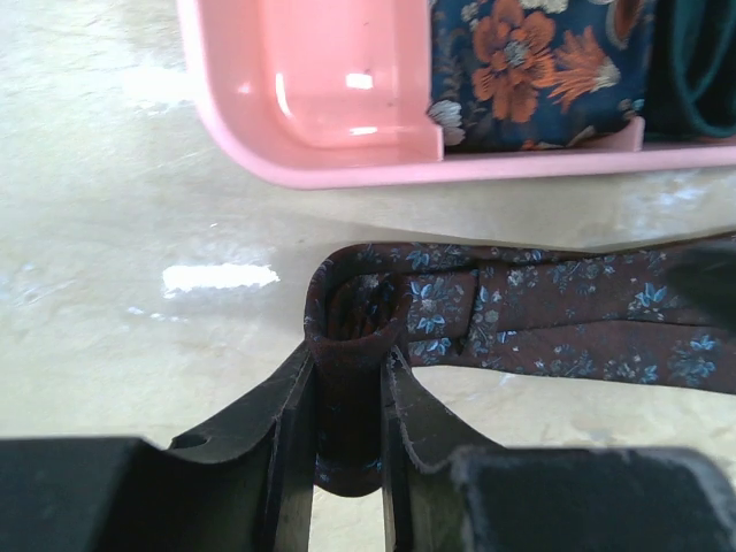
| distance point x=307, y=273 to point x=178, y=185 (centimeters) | 6.9 |
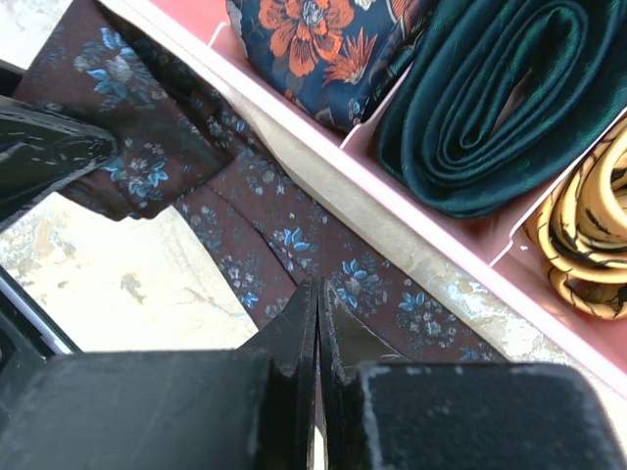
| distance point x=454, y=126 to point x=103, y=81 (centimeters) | 13.1 |
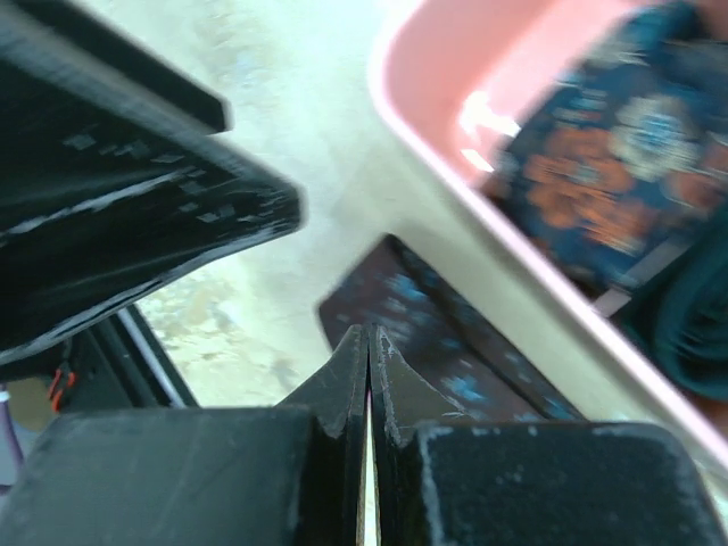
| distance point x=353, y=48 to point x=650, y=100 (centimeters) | 17.4 |
